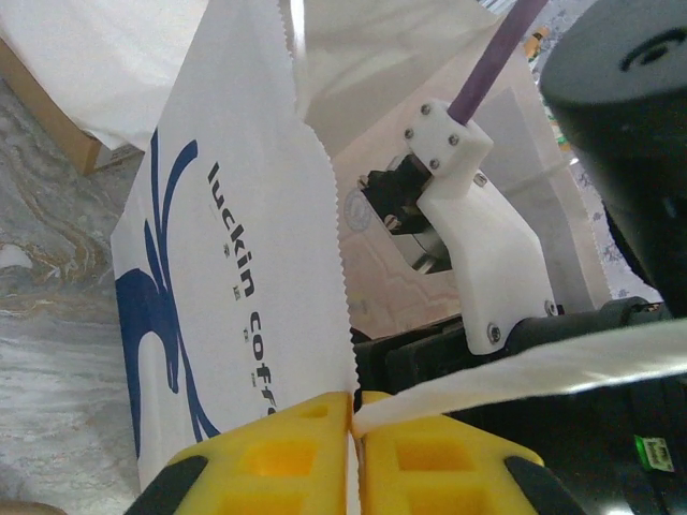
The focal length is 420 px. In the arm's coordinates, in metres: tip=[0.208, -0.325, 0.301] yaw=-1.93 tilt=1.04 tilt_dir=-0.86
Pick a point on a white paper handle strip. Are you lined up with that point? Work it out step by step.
White paper handle strip: pixel (649, 351)
Spot straight below the gripper: (354, 416)
Error right in the picture: about 0.001 m
Error up in the picture: about 0.006 m
Picture right, in the arm's axes = (cos(yaw), sin(yaw)) = (cos(-1.93), sin(-1.93)) = (-0.352, -0.936)
Picture up, in the arm's axes = (-sin(yaw), cos(yaw)) = (0.936, -0.352)
Move = error right * picture right + error up * picture up = 0.001 * (-0.352, -0.936) + 0.006 * (0.936, -0.352) = (0.005, -0.003) m
Target = tip + move = (0.208, -0.325) + (0.005, -0.003) = (0.213, -0.328) m
Distance to move = sqrt(0.005^2 + (-0.003)^2) = 0.006 m
Lined up (within 0.02 m)? 0.006 < 0.02, so yes
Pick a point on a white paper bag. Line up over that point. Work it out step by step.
White paper bag: pixel (232, 297)
Spot straight below the gripper: (354, 416)
Error right in the picture: about -0.007 m
Error up in the picture: about 0.041 m
Picture right, in the arm's axes = (cos(yaw), sin(yaw)) = (cos(-1.93), sin(-1.93)) = (-0.352, -0.936)
Picture up, in the arm's axes = (-sin(yaw), cos(yaw)) = (0.936, -0.352)
Move = error right * picture right + error up * picture up = -0.007 * (-0.352, -0.936) + 0.041 * (0.936, -0.352) = (0.041, -0.008) m
Target = tip + move = (0.208, -0.325) + (0.041, -0.008) = (0.249, -0.333) m
Distance to move = sqrt(0.041^2 + (-0.008)^2) = 0.042 m
Already lined up (within 0.02 m)? 0.042 >= 0.02, so no
